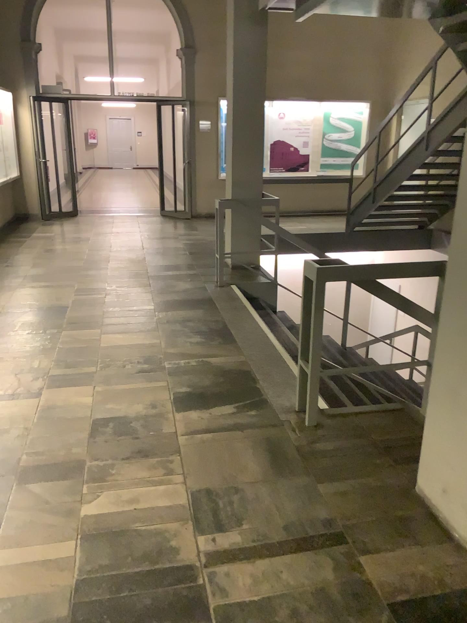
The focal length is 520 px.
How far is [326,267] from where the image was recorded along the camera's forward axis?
2.67 meters

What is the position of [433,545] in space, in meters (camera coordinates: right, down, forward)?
(0.77, 0.93, 1.99)

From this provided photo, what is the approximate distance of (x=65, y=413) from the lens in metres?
2.89

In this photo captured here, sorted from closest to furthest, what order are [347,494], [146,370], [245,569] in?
[245,569], [347,494], [146,370]

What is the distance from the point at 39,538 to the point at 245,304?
3.17 meters

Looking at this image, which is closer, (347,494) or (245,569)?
(245,569)

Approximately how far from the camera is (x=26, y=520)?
81.7 inches

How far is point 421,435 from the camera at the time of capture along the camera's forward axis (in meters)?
2.40

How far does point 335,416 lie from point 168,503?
113cm

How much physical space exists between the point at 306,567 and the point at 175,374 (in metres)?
1.72

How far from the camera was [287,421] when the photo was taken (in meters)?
2.88

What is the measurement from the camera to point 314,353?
8.93 feet

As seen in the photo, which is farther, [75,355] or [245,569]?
[75,355]

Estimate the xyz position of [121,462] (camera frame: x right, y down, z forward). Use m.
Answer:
(-0.53, 0.75, 2.47)

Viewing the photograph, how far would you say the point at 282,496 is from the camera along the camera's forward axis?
2258 millimetres

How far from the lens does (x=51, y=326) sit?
4.21 metres

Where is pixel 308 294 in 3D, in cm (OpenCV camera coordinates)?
(40, -5, 268)

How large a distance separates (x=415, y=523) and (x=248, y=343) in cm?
203

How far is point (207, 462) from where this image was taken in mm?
2498

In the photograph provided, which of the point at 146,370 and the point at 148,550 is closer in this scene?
the point at 148,550

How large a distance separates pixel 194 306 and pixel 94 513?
109 inches

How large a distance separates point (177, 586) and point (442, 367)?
128 cm

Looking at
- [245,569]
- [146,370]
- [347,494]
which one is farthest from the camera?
[146,370]
